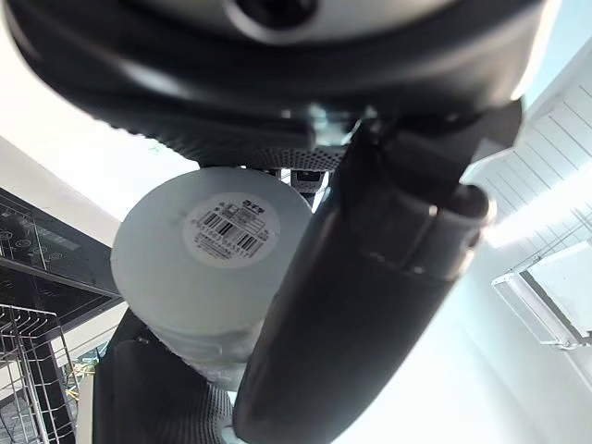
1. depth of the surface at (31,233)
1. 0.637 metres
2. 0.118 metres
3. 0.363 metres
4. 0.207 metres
3
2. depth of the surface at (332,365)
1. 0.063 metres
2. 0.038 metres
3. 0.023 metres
1
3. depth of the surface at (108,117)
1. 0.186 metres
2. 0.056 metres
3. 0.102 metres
2
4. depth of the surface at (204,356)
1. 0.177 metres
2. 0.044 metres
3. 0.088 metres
3
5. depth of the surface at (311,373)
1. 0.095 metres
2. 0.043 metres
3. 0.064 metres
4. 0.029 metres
3
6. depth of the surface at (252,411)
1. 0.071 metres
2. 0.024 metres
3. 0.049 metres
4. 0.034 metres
1
